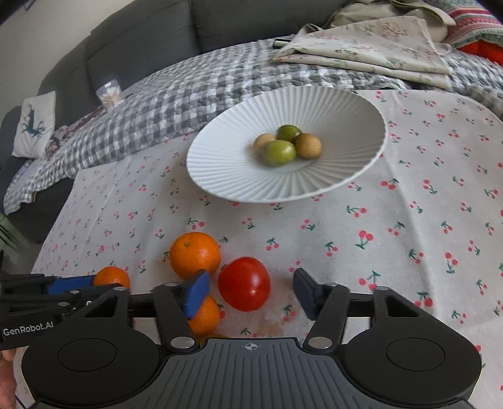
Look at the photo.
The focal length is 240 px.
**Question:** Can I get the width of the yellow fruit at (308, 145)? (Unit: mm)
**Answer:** Approximately 28 mm.

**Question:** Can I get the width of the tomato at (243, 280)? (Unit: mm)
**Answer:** Approximately 37 mm.

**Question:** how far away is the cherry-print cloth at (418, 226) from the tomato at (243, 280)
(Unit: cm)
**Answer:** Approximately 14.8 cm.

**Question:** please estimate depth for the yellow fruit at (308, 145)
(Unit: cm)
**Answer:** Approximately 22.7 cm.

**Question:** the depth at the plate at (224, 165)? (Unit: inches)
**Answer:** Approximately 9.8 in.

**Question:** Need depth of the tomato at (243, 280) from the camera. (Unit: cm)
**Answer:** Approximately 15.5 cm.

